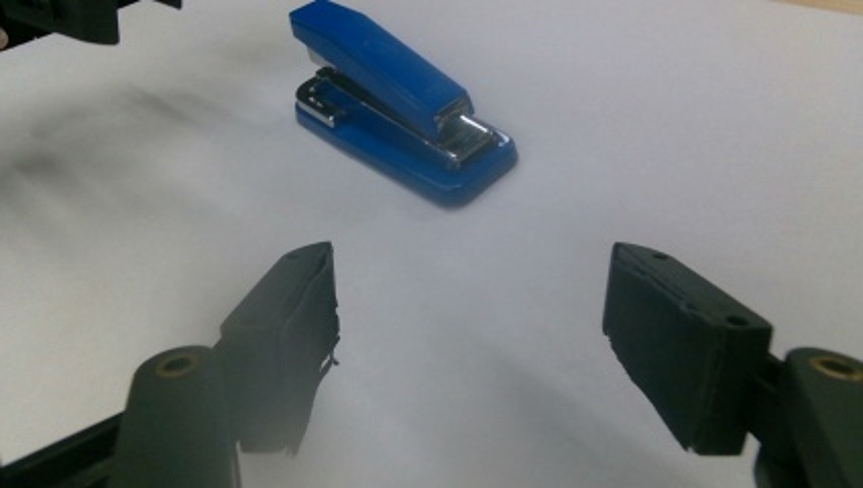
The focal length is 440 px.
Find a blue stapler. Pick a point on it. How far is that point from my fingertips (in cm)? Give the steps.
Where the fingertips would meet: at (465, 269), depth ≈ 11.2 cm
Blue stapler: at (381, 104), depth ≈ 21.7 cm
Ahead = object depth - fingertip depth = 21.7 - 11.2 = 10.5 cm
Right of the fingertips ≈ -3.3 cm
Down from the fingertips ≈ -7.5 cm
Total distance = sqrt(ahead^2 + right^2 + down^2) = sqrt(10.5^2 + (-3.3)^2 + (-7.5)^2) = 13.3 cm
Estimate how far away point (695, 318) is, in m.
0.070
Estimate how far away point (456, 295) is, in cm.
16.9
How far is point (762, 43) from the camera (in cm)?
25.1
